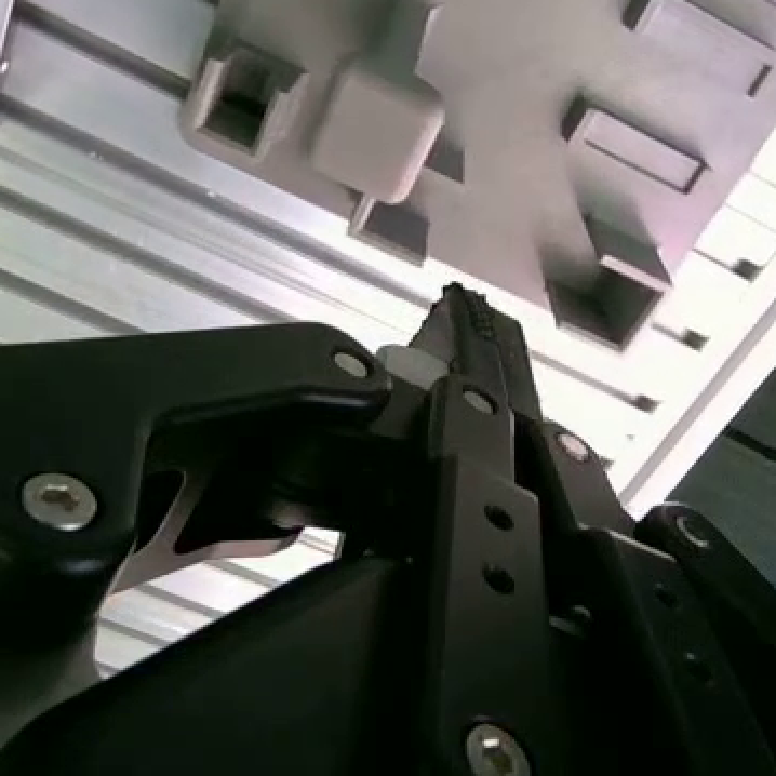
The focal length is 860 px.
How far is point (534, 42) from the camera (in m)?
0.327
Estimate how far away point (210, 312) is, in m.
0.402
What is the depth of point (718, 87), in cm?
33.2
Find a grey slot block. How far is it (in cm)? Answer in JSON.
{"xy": [662, 18], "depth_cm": 31.1}
